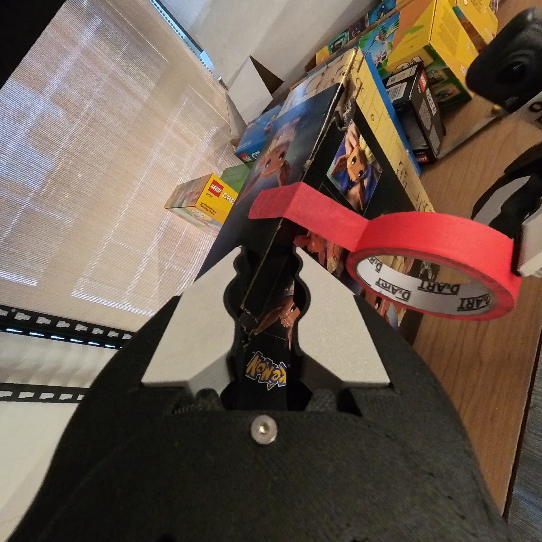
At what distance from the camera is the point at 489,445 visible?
228 millimetres

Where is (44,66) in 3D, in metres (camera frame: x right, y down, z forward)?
(-0.398, -0.359, 0.399)

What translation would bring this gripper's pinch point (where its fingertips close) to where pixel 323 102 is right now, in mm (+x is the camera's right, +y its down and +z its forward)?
(38, -104, 7)

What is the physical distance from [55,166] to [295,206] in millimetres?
530

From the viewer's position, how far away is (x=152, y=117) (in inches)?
20.39

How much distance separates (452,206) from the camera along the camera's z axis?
0.343 metres

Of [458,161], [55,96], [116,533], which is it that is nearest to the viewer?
[116,533]

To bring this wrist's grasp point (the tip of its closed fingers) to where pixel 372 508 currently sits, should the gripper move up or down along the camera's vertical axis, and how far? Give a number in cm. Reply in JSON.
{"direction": "down", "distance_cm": 5.6}

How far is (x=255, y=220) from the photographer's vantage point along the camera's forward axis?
15.8 centimetres

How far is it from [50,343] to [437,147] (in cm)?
80.3

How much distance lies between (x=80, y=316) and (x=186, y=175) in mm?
400

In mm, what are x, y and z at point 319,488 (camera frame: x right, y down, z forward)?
(9, 40, 42)

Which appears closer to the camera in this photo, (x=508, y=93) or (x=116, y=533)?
(x=116, y=533)

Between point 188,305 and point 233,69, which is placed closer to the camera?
point 188,305

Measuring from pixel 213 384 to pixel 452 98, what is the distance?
0.567 meters

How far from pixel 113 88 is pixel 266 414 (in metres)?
0.665

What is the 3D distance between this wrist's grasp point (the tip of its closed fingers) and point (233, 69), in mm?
588

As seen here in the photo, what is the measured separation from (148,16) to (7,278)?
0.596 metres

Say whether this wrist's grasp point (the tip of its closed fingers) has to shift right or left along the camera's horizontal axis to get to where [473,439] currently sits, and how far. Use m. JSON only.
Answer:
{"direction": "right", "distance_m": 0.211}

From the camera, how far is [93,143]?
45.7cm

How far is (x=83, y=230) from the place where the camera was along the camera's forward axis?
0.463 m

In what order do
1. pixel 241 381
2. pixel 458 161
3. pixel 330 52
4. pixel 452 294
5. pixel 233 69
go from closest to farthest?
pixel 241 381, pixel 452 294, pixel 458 161, pixel 330 52, pixel 233 69

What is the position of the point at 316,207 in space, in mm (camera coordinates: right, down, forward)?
(28, -40, 143)

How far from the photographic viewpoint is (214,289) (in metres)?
0.098

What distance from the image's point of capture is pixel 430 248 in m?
0.116

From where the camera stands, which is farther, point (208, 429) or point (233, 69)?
point (233, 69)

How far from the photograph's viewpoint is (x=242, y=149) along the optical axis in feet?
1.424
